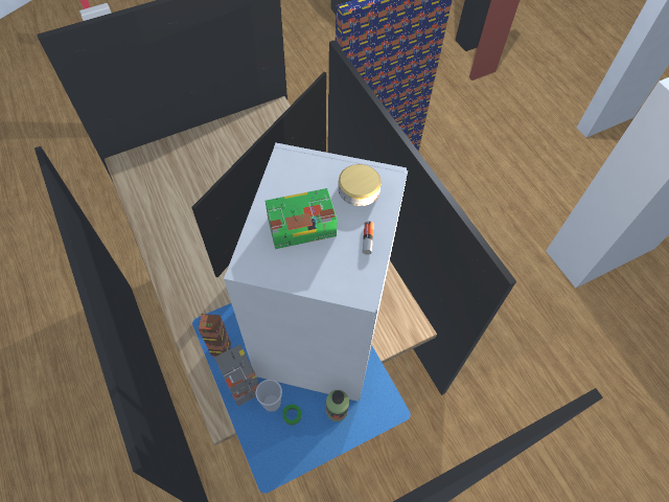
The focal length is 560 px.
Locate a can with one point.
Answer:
(359, 185)

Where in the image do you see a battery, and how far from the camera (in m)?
[368, 237], 1.065 m

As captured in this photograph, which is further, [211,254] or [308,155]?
[211,254]

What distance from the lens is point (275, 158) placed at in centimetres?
118.4

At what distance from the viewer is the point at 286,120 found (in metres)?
1.407

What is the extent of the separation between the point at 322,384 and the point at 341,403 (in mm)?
87

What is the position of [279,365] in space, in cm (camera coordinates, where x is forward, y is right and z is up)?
(138.8, -13.6, -28.4)

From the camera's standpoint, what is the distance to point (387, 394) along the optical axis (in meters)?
1.498

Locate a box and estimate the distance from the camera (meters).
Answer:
(238, 374), 1.357 meters

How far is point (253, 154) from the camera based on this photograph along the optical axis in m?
1.344

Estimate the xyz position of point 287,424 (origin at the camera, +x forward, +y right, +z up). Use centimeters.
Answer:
(145.2, -12.1, -44.8)

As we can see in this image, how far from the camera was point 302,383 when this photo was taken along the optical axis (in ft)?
4.817

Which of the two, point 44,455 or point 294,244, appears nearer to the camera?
point 294,244

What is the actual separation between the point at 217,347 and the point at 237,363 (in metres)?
0.133

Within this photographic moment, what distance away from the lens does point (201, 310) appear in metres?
1.615

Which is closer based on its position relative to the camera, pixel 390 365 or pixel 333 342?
pixel 333 342

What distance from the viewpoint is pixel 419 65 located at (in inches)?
97.37

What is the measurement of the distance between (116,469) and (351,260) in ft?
5.464

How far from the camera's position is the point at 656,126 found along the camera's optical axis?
189.3 centimetres

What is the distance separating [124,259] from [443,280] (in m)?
1.582
